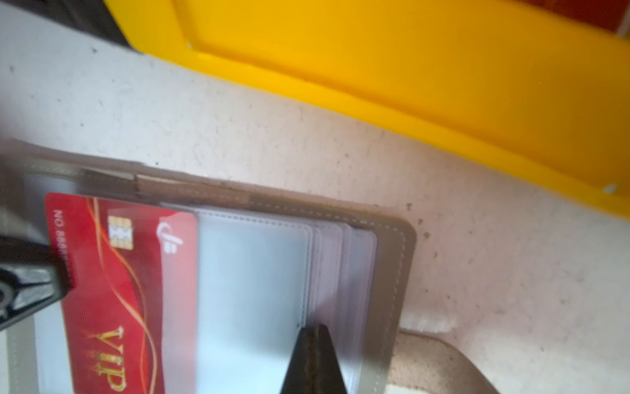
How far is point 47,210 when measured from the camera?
9.6cm

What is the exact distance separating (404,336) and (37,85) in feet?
0.52

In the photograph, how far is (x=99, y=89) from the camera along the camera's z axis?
0.09 metres

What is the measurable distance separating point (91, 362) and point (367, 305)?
0.367 ft

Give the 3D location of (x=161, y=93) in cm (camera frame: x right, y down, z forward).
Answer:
(-5.3, -3.3, 9.2)

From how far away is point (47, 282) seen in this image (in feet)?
0.32

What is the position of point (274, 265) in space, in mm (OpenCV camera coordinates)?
(-14, 22, 93)

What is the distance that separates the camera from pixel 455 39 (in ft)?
0.14

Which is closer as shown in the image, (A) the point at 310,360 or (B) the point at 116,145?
(A) the point at 310,360

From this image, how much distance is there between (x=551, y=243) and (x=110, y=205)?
148mm

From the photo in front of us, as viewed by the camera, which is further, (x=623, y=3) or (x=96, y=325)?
(x=96, y=325)

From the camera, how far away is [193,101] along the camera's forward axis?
3.58 inches

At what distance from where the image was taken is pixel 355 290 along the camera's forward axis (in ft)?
0.31

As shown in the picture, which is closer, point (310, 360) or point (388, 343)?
point (310, 360)

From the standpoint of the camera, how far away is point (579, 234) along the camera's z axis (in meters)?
0.09

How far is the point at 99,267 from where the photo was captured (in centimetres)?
9.8

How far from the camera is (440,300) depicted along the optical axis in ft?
0.32

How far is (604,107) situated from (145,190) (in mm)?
123

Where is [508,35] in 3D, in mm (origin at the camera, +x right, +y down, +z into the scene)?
(29, -22, 39)

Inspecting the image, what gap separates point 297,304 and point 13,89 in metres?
0.13

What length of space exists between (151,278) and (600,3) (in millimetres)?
148
